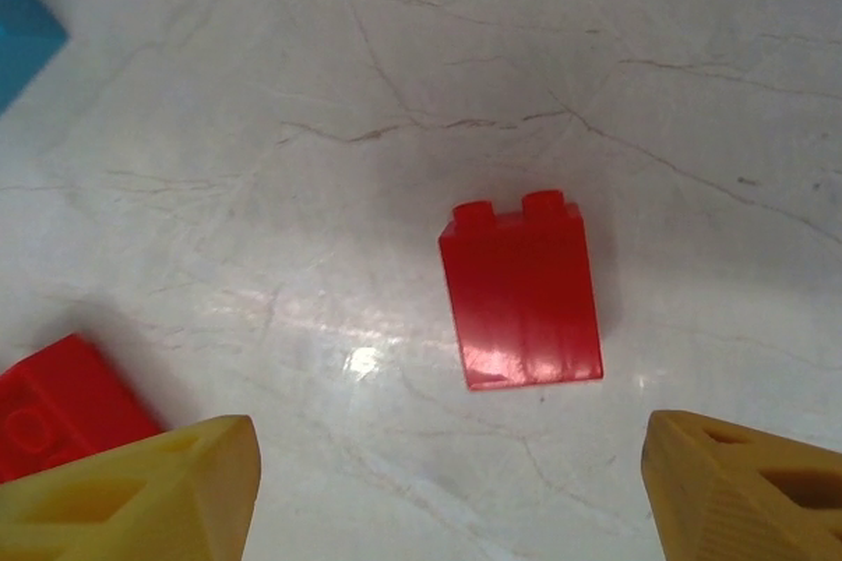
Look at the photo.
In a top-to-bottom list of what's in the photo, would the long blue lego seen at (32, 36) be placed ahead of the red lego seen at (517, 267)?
yes
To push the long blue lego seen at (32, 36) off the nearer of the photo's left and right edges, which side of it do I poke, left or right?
right
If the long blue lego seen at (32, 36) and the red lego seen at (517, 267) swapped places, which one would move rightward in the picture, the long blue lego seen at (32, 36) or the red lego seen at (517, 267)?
the long blue lego
